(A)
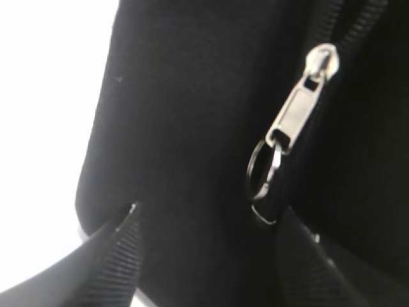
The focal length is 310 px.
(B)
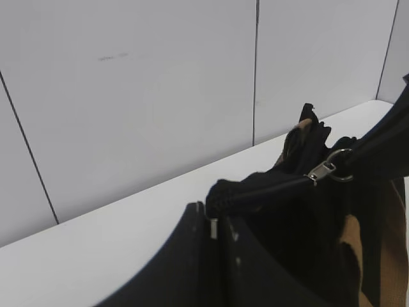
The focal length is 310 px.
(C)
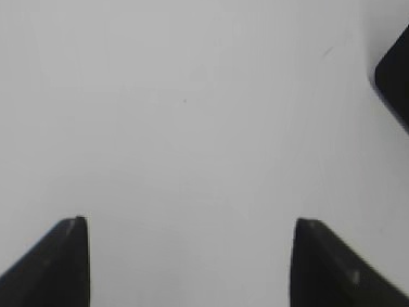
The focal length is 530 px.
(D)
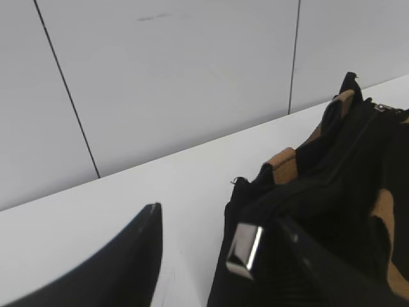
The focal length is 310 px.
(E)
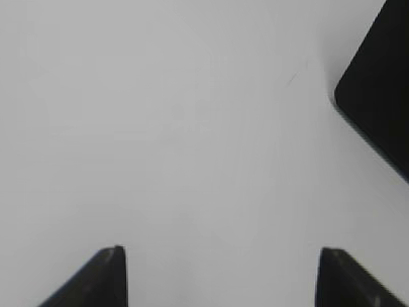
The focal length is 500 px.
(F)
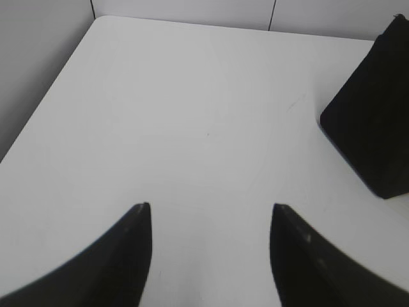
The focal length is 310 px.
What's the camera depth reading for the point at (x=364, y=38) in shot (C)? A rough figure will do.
537 mm
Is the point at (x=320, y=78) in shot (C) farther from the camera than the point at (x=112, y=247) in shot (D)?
yes
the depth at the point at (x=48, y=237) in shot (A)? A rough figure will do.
142 mm
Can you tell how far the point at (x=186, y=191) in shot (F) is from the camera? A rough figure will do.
399 mm
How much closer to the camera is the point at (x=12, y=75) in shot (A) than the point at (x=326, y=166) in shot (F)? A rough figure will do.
203 mm
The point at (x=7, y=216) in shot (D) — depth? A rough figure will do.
450 mm
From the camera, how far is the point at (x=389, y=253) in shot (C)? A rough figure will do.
392 mm
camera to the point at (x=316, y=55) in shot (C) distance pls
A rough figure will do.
515 mm
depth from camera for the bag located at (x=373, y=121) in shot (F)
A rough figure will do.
395 mm
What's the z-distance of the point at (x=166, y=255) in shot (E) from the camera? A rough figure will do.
384 mm
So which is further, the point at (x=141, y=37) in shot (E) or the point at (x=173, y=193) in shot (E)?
the point at (x=141, y=37) in shot (E)
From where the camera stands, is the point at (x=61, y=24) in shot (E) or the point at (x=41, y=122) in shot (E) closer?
the point at (x=41, y=122) in shot (E)
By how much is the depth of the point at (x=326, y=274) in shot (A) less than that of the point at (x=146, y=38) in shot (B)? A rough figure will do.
361 mm
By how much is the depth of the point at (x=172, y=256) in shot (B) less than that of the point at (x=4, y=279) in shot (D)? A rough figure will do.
288 mm
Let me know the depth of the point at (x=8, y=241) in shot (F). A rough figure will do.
345 mm
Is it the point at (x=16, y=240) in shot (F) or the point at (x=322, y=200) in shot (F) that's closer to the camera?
the point at (x=16, y=240) in shot (F)
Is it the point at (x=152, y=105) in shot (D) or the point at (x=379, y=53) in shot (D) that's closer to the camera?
the point at (x=152, y=105) in shot (D)
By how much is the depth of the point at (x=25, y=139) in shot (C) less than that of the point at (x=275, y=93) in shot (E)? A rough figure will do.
88 mm
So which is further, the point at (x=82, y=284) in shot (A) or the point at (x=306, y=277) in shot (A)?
the point at (x=306, y=277) in shot (A)
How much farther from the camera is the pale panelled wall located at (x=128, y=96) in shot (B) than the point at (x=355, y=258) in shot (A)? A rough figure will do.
379 mm
